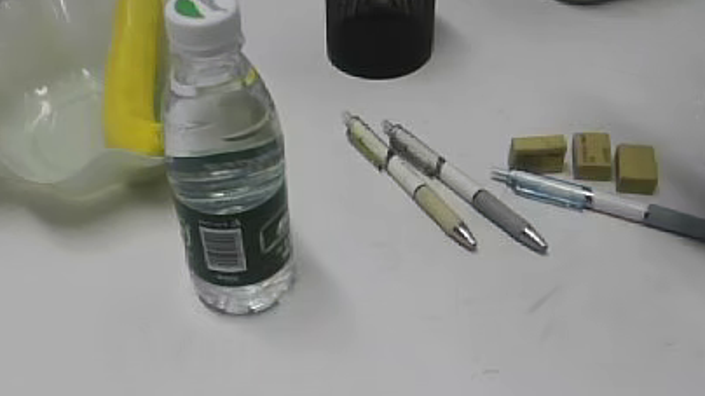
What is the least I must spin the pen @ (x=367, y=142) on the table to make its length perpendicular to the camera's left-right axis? 30 deg
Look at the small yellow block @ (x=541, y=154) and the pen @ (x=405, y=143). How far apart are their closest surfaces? 2.8 cm
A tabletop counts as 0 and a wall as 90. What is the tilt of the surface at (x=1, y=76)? 60 deg
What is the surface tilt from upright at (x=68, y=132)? 87 deg
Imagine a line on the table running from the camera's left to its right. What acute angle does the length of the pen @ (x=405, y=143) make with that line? 54 deg
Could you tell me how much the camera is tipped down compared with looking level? 41 deg
